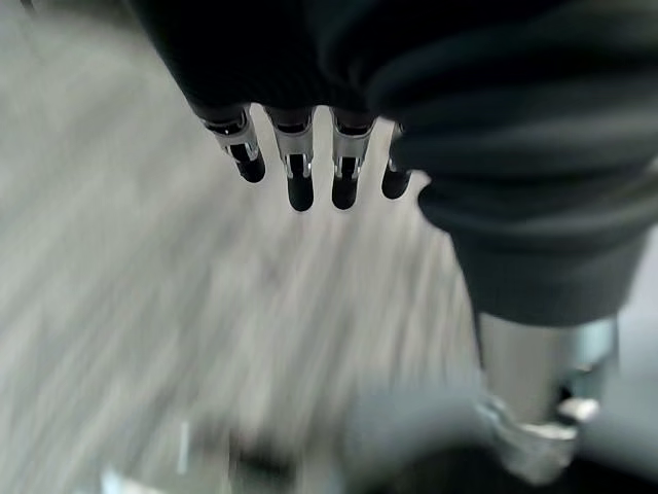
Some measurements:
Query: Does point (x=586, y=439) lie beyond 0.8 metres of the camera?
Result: No.
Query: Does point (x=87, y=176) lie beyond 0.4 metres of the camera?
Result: Yes.
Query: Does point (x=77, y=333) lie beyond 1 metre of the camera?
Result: No.
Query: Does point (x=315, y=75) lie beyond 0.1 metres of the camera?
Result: No.
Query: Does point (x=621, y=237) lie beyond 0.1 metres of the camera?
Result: No.
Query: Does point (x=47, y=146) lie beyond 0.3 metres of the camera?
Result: Yes.
